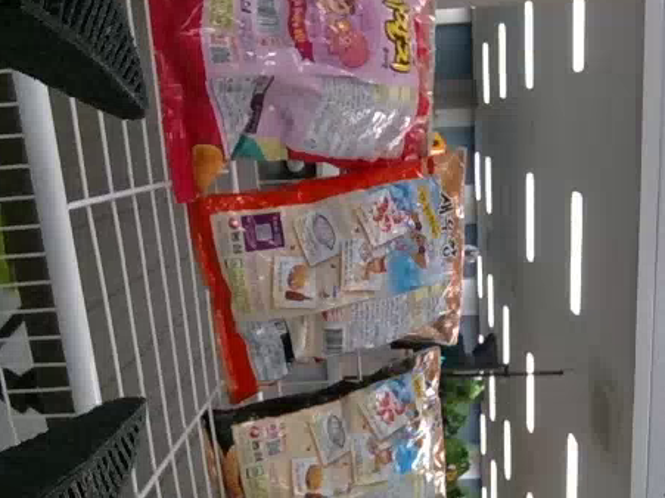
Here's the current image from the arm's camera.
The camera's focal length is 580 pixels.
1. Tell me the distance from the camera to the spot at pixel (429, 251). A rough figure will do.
45 cm
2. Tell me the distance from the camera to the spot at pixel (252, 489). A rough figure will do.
44 cm
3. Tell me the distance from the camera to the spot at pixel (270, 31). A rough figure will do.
37 cm
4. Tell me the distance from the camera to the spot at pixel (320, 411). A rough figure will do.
47 cm
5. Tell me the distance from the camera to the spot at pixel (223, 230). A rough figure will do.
42 cm
